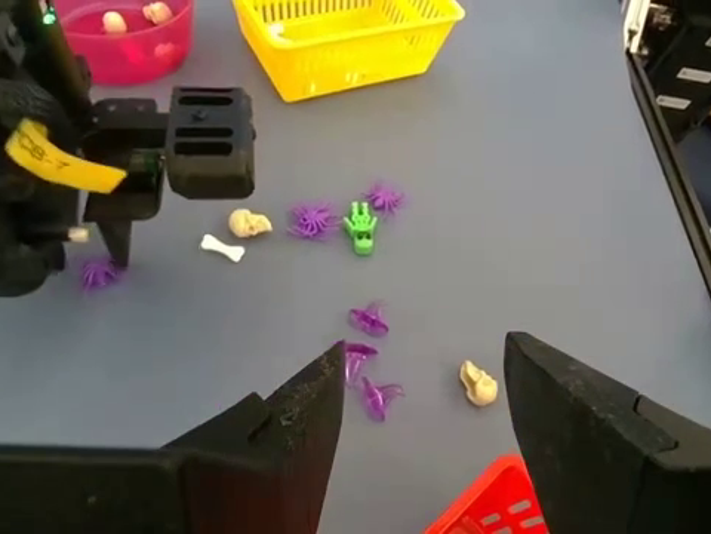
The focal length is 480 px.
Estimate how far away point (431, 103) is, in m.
0.376
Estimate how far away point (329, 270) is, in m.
0.283
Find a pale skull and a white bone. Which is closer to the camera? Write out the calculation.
Pale skull: at (479, 384), depth ≈ 24.8 cm
White bone: at (224, 248), depth ≈ 27.6 cm
Comparison: 24.8 < 27.6
Answer: pale skull
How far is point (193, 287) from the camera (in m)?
0.264
